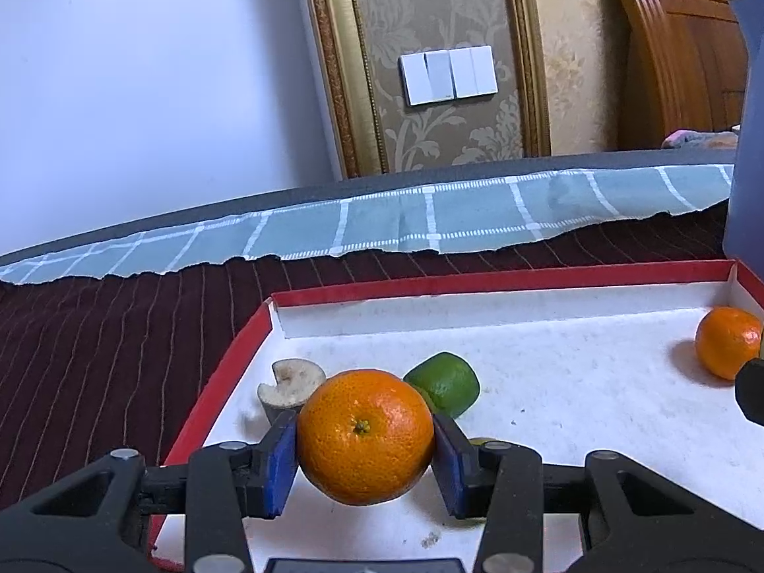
Should a planner that only sees the right half of the picture be able to grasp the red-rimmed white tray at <584, 357>?
A: yes
B: no
-> A
Suppose the image were accidentally flipped left-to-right. On which side of centre would the dark striped cloth at <63, 372> then be, left or right?
A: left
B: right
-> B
